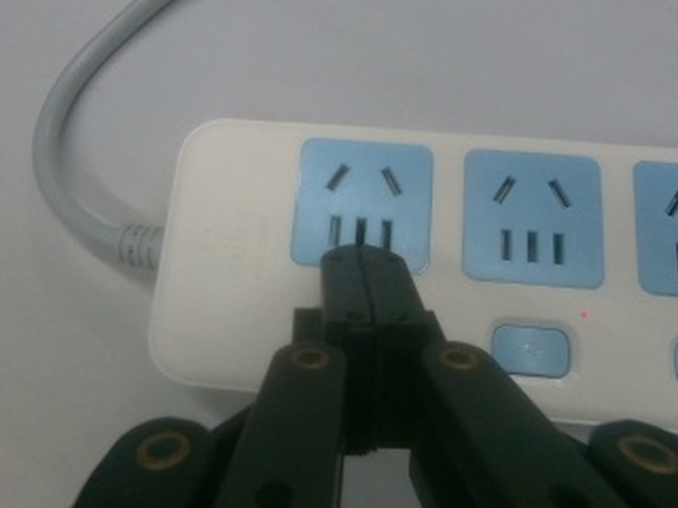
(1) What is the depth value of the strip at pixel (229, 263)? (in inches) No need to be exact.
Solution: 4 in or so.
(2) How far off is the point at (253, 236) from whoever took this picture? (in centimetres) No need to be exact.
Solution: About 12 cm.
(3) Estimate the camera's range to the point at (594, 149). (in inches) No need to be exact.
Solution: Close to 5 in.
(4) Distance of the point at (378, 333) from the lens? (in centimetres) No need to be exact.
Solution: The camera is 8 cm from the point at (378, 333).
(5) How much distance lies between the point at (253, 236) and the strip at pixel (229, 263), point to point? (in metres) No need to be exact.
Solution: 0.01 m or so.
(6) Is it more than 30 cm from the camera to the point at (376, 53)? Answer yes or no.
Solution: No
